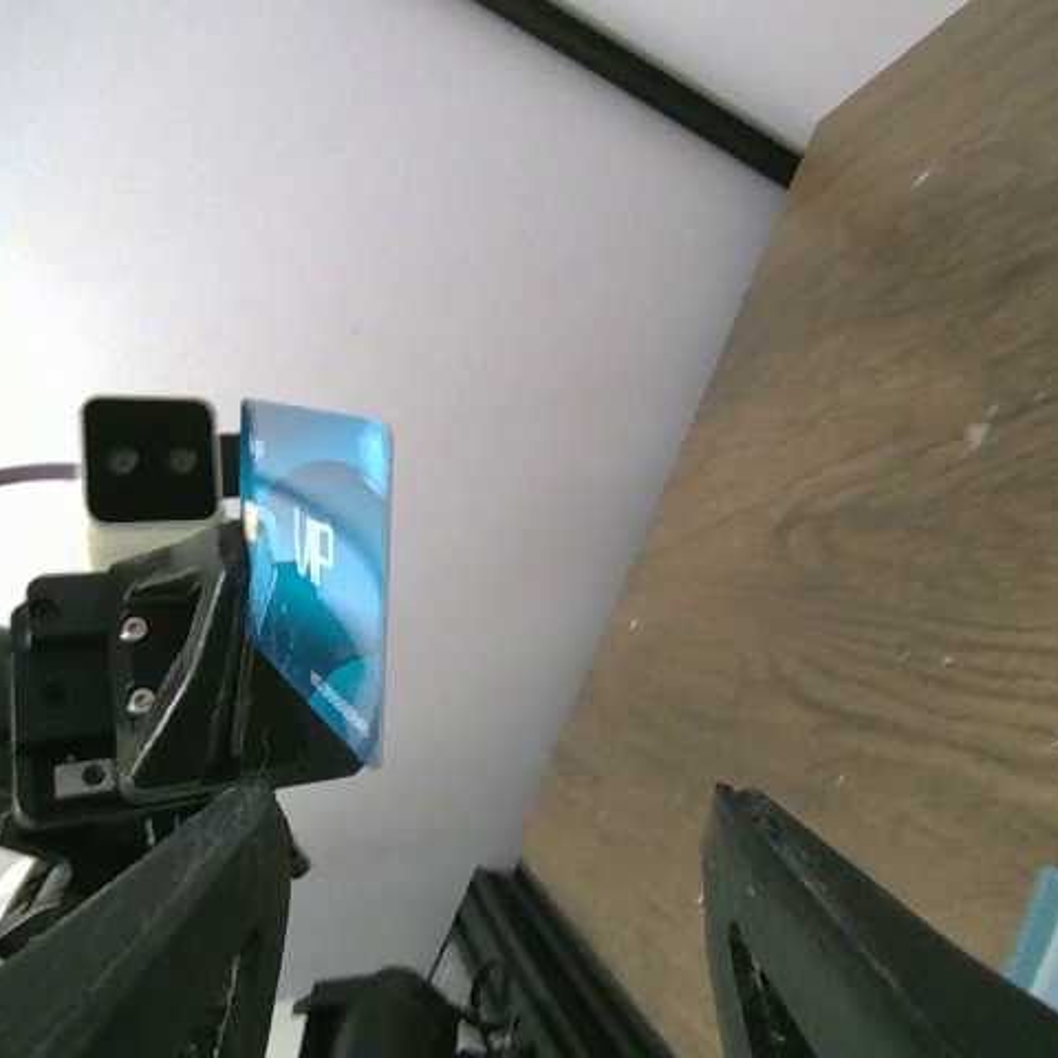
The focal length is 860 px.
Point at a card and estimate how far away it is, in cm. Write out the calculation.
Position in the image: (320, 578)
Endpoints: (315, 411), (315, 710)
Size in pixels = 710 − 411 = 299 px
Actual size ≈ 5.4 cm
Depth = focal length × actual size ÷ size in pixels = 860 × 5.4 ÷ 299 = 15.5 cm
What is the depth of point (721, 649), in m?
0.537
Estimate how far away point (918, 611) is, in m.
0.390
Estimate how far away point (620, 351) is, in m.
0.810
